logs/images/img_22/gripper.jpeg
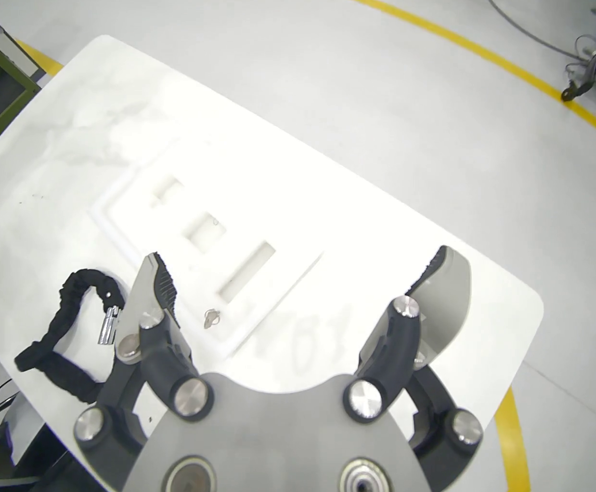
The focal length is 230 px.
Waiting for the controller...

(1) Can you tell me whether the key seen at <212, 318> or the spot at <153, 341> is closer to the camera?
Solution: the spot at <153, 341>
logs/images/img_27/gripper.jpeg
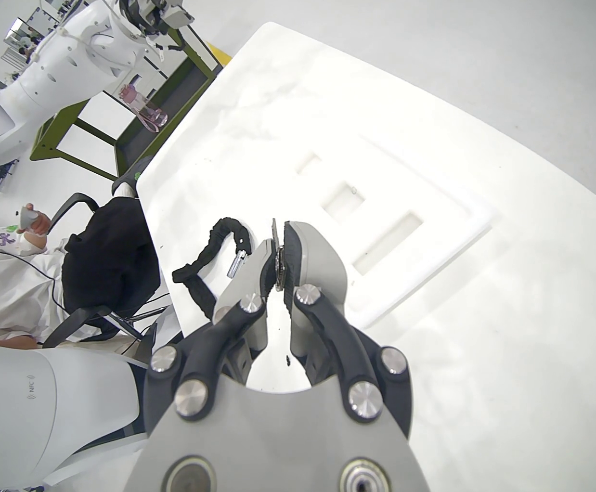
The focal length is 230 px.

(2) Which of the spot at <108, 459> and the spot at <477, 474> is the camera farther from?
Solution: the spot at <108, 459>
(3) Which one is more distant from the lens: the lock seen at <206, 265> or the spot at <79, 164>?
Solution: the spot at <79, 164>
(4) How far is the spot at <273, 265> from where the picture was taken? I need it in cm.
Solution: 12 centimetres
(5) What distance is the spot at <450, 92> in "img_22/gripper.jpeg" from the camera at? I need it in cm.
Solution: 115 centimetres
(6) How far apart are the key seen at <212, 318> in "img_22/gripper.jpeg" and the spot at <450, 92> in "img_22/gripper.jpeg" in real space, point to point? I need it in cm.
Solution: 153 centimetres
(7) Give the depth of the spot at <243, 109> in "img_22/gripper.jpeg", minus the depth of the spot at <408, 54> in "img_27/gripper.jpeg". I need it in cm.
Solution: -65 centimetres
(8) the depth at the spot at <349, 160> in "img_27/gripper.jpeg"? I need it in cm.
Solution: 34 centimetres
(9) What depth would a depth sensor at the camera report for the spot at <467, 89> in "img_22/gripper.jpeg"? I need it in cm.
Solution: 116 centimetres
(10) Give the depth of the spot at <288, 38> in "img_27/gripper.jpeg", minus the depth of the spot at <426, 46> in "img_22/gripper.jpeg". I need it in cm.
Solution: -71 centimetres
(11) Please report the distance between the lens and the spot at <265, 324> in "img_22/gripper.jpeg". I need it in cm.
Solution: 34 centimetres
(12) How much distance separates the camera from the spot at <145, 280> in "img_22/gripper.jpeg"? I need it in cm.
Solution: 10 centimetres
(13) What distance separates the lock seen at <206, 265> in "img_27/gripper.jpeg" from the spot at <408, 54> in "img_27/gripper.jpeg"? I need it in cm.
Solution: 134 centimetres
